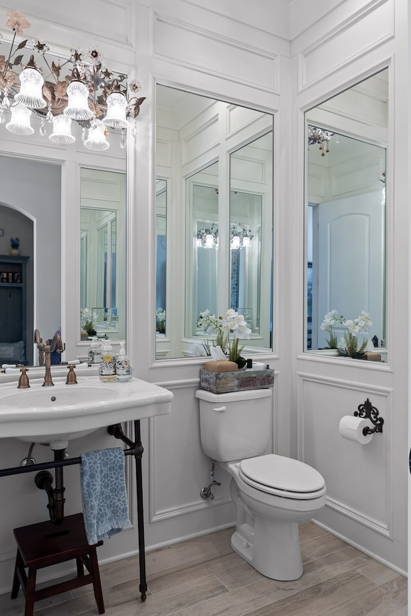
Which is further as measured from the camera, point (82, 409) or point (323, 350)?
point (323, 350)

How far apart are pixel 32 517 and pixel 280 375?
1.46 metres

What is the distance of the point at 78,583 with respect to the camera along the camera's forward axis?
168 centimetres

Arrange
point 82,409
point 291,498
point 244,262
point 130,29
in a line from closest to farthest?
point 82,409, point 291,498, point 130,29, point 244,262

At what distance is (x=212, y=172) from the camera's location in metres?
2.42

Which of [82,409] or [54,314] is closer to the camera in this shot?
[82,409]

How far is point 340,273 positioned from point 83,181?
1362 mm

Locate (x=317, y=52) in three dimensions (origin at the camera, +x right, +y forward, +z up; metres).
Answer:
(0.61, 2.45, 1.40)

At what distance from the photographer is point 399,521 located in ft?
6.43

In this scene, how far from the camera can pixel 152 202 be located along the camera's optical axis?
221 centimetres

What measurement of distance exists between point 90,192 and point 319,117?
133 centimetres

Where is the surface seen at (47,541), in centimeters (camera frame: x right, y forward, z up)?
(-61, 172, -90)

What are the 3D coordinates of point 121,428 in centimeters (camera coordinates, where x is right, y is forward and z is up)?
(-39, 205, -55)

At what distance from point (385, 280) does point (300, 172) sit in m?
0.86

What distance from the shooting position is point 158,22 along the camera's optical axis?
7.28 ft

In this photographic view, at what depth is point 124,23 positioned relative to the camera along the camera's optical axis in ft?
7.00

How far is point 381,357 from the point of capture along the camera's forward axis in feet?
6.88

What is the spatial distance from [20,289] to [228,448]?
1225mm

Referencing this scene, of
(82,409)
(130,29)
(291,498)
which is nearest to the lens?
(82,409)

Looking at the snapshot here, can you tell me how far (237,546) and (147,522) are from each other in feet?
1.48

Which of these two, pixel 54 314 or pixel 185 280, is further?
pixel 185 280

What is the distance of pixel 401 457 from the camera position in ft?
6.45

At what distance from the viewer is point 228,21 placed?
240 centimetres
